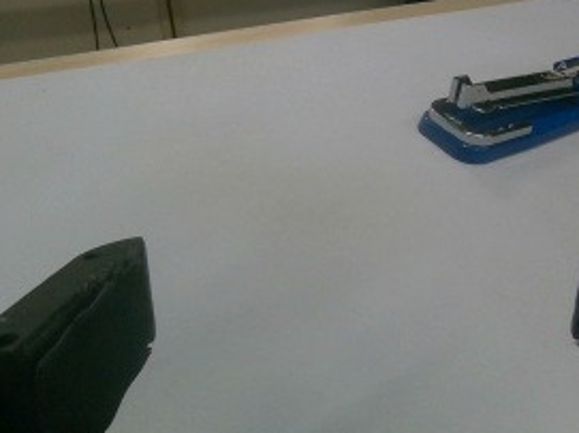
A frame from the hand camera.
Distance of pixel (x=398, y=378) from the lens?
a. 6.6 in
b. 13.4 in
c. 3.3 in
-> a. 6.6 in
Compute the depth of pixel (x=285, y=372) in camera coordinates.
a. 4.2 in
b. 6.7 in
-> b. 6.7 in
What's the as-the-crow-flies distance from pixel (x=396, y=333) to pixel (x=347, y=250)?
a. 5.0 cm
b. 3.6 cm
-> a. 5.0 cm
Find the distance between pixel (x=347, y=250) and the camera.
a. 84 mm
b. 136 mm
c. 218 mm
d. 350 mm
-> c. 218 mm
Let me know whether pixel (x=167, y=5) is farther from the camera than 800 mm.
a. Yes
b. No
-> a. Yes
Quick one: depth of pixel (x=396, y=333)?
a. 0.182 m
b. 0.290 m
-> a. 0.182 m
